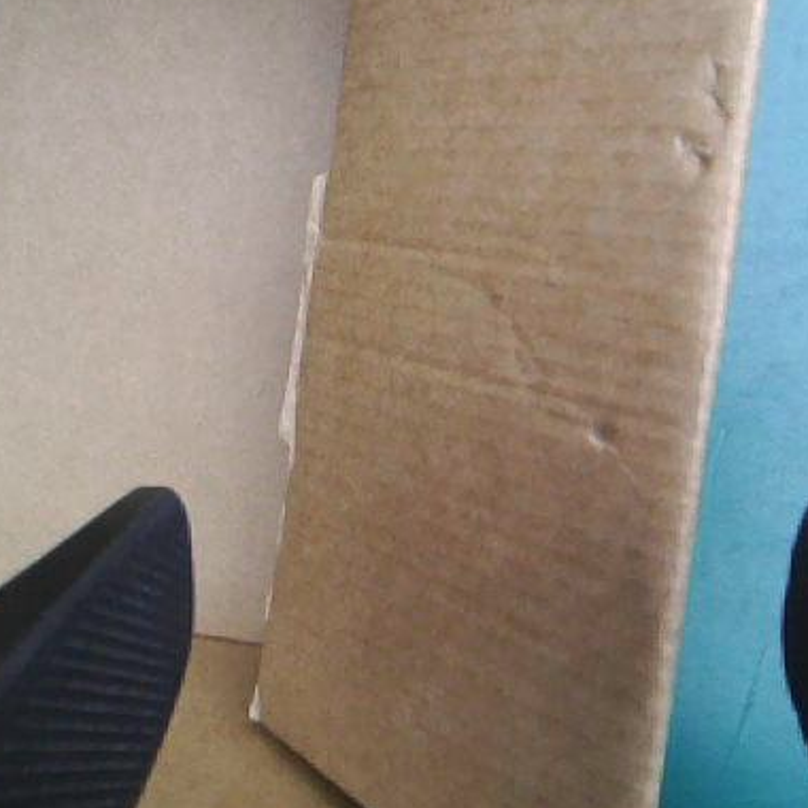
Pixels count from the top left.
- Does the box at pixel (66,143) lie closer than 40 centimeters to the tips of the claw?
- Yes
